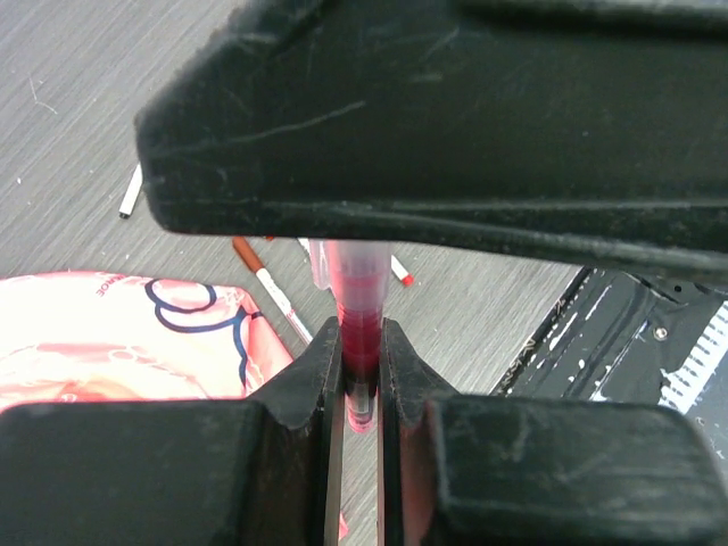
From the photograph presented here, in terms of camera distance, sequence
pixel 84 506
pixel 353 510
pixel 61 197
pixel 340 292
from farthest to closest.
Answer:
pixel 61 197, pixel 353 510, pixel 340 292, pixel 84 506

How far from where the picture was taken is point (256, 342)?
38.5 cm

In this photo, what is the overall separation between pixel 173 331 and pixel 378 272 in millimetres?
324

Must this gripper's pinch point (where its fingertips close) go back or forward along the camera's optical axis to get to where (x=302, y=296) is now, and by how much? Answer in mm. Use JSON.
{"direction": "forward", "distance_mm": 262}

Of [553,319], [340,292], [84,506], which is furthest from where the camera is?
[553,319]

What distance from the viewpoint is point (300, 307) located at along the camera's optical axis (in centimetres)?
41.0

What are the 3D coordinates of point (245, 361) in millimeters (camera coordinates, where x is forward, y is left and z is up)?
(367, 98, -71)

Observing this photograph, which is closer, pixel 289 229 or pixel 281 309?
pixel 289 229

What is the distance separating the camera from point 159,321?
15.01 inches

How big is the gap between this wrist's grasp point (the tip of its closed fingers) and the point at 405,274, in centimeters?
25.8

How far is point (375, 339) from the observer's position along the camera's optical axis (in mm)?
116

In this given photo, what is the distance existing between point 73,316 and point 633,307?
49.4cm

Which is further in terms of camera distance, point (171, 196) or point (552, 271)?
point (552, 271)

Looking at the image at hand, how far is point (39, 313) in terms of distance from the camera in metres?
0.385

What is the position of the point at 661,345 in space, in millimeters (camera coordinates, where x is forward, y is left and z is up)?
(385, -259, -61)

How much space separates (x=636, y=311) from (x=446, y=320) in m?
0.168

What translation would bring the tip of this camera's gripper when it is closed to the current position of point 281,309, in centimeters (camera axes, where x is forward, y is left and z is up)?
(25.4, 7.2, -1.5)

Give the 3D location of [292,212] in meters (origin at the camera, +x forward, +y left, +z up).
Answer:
(0.043, 0.007, 0.006)

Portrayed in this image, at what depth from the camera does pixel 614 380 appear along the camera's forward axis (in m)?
0.381

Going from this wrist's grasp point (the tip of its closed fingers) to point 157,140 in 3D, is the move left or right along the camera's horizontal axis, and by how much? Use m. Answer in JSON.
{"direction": "left", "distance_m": 0.016}

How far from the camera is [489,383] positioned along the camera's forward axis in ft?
1.278

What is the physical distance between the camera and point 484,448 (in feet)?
0.108

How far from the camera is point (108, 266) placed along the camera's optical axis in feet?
1.399

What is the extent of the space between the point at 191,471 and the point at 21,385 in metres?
0.418

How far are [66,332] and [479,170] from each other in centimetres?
43.3

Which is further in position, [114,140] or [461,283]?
[114,140]
